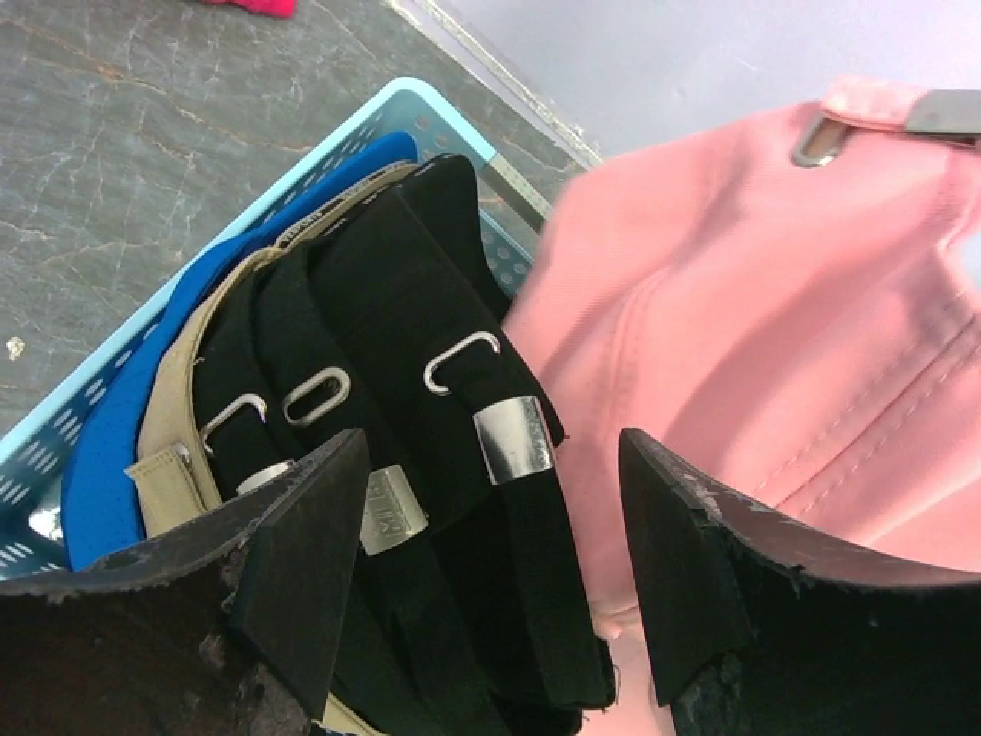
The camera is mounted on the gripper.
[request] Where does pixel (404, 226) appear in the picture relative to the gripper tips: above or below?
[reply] Above.
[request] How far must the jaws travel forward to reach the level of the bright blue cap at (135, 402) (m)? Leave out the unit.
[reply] 0.029
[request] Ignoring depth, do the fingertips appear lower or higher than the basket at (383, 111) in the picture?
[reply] Lower.
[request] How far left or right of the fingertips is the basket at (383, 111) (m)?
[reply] left: 0.057
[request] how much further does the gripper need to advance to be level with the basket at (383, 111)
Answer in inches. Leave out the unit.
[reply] 8.8
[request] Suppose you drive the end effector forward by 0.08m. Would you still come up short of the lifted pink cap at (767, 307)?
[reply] No.
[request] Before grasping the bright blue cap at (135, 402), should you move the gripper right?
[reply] No.
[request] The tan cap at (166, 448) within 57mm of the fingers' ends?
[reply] No.
